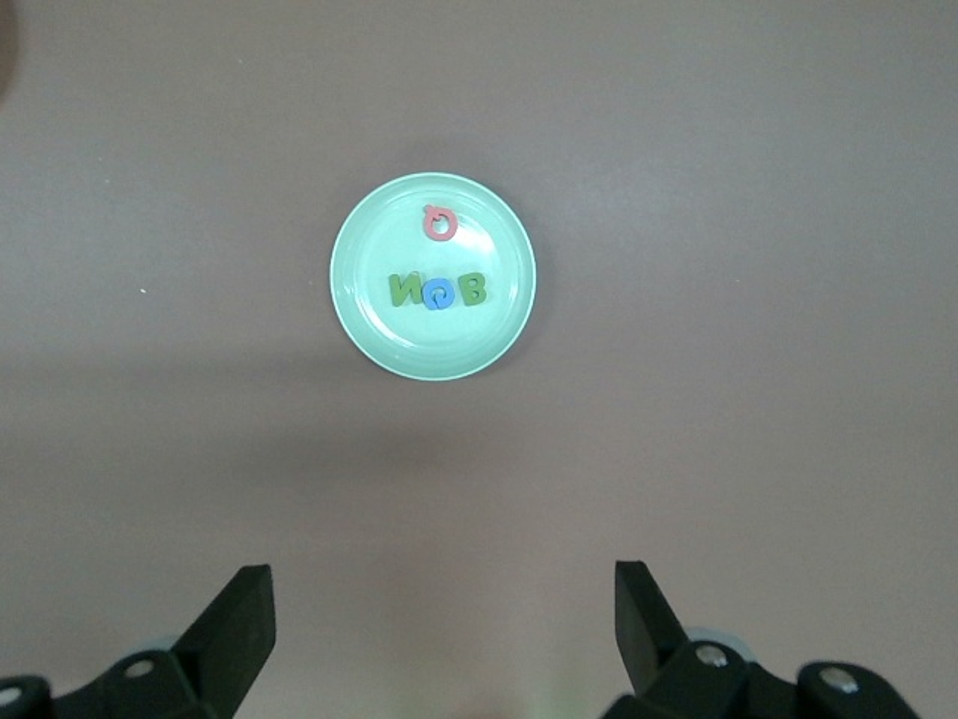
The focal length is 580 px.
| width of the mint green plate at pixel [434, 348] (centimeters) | 19.8 |
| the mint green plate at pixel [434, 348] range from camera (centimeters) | 58.5 |
